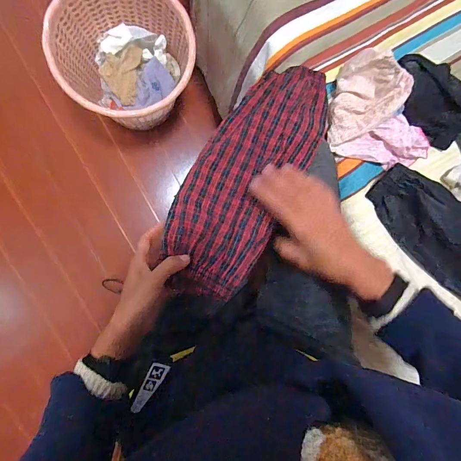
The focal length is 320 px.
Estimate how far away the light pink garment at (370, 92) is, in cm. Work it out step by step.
Opposite edges: (327, 136), (412, 76)
True size: about 15.5 cm
Size in the image = sqrt((412 - 327)^2 + (136 - 76)^2) = 104 px
Distance = focal length * true size / size in the image = 320 * 15.5 / 104 = 47.7 cm
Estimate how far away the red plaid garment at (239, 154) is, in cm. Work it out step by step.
Opposite edges: (304, 66), (182, 291)
True size: about 36.1 cm
Size in the image = sqrt((304 - 182)^2 + (291 - 66)^2) = 256 px
Distance = focal length * true size / size in the image = 320 * 36.1 / 256 = 45.1 cm
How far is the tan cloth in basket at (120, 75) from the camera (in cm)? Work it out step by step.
Opposite edges: (127, 45), (127, 106)
True size: about 14.0 cm
Size in the image = 106 - 45 = 61 px
Distance = focal length * true size / size in the image = 320 * 14.0 / 61 = 73.4 cm
